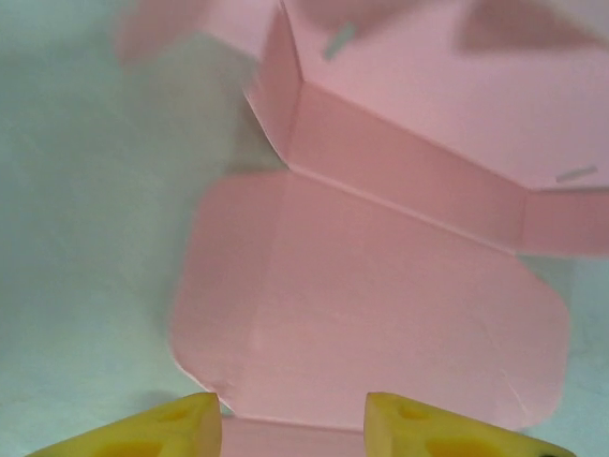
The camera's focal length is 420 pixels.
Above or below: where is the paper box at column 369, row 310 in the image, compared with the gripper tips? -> above
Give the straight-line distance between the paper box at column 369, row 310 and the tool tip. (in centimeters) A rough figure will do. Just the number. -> 10
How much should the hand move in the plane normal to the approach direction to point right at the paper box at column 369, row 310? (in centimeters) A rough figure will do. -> right: 4; down: 3
